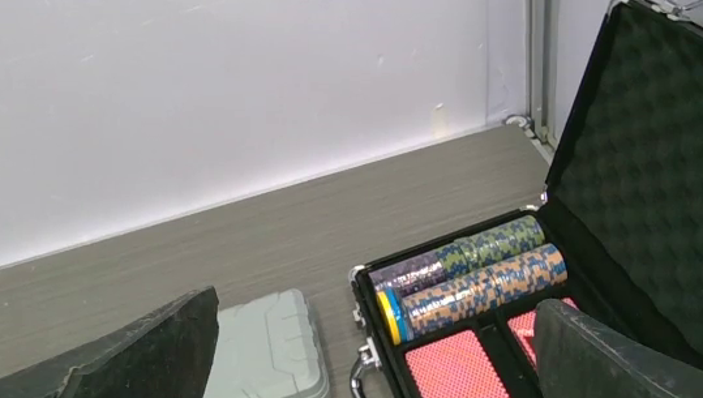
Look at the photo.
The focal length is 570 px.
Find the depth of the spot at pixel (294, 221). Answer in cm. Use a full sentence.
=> The spot at pixel (294, 221) appears at a camera distance of 68.9 cm.
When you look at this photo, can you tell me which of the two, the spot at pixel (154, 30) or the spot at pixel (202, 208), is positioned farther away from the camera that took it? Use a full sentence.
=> Ranking the spot at pixel (154, 30) and the spot at pixel (202, 208) by depth, the farther comes out as the spot at pixel (202, 208).
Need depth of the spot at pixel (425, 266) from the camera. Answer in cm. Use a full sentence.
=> The z-distance from the camera to the spot at pixel (425, 266) is 52.9 cm.
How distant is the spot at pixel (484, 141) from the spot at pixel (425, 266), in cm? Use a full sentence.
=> The spot at pixel (484, 141) lies at a distance from the spot at pixel (425, 266) of about 26.7 cm.
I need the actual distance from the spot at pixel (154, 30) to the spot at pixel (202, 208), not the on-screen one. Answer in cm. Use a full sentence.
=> Measured point to point, the spot at pixel (154, 30) and the spot at pixel (202, 208) are 23.8 cm apart.
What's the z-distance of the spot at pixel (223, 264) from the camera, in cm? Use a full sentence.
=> Relative to the camera, the spot at pixel (223, 264) sits at a depth of 65.9 cm.
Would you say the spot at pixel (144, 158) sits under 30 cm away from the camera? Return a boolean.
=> False
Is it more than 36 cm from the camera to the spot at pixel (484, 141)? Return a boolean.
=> True
